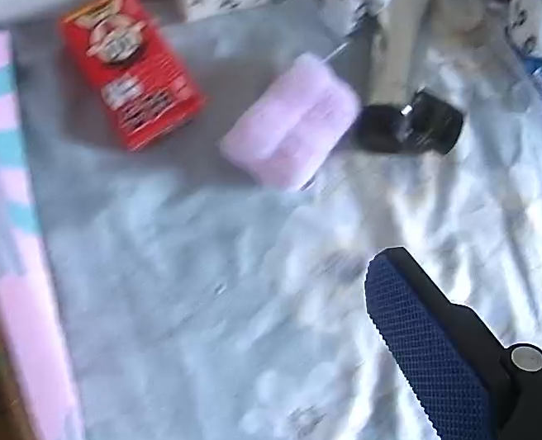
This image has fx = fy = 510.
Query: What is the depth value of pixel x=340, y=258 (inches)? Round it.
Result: 14 in
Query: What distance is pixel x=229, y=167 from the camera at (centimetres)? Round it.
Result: 34 cm
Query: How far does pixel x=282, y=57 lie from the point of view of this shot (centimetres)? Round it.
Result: 35 cm
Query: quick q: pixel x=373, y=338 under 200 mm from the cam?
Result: Nope
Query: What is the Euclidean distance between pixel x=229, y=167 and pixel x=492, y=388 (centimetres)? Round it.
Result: 28 cm
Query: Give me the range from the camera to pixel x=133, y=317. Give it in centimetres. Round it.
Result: 31 cm
